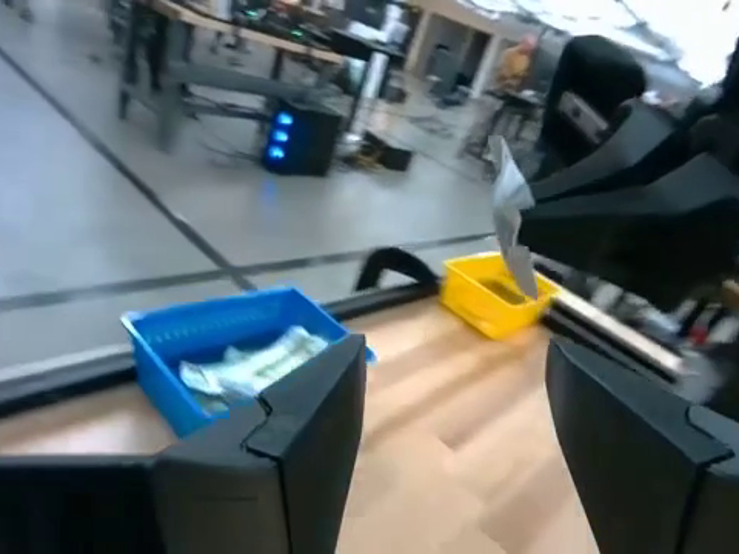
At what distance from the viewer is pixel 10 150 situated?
268.6 cm

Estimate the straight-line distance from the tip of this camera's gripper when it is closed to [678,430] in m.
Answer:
0.050

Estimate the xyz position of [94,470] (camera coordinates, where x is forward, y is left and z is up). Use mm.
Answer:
(36, 19, -13)

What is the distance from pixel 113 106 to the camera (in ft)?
12.267

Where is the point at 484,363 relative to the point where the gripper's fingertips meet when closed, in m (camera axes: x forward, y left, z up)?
(0.462, -0.113, -0.081)

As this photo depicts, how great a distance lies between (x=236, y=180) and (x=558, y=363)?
131.90 inches

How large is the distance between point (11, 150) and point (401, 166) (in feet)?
9.839

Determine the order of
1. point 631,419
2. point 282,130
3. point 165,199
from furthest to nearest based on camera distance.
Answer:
point 282,130 > point 165,199 > point 631,419

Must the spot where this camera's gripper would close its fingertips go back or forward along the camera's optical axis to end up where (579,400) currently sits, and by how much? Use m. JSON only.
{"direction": "back", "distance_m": 0.022}

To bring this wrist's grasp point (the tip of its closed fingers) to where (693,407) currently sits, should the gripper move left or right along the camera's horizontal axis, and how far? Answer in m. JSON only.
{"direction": "right", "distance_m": 0.028}

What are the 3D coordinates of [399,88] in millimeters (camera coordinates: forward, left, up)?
(4843, -301, 1829)

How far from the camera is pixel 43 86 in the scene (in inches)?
144.37

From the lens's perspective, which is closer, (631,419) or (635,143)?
(631,419)

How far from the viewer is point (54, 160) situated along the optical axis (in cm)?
273.1

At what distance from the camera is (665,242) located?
0.583ft

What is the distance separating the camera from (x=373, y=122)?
479.5 cm

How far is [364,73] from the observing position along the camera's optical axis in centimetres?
391.1

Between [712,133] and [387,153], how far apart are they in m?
4.420

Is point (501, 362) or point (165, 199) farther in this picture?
point (165, 199)

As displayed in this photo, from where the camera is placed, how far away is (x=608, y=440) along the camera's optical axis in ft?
0.251

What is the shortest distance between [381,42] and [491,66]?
5.081 ft

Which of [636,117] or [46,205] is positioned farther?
[46,205]

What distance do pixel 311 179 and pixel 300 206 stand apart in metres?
0.637

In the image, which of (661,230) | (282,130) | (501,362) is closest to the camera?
(661,230)

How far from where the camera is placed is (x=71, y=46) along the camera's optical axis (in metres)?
4.659

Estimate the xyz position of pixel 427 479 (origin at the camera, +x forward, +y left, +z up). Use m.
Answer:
(0.389, -0.046, -0.160)

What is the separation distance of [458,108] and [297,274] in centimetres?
329.5
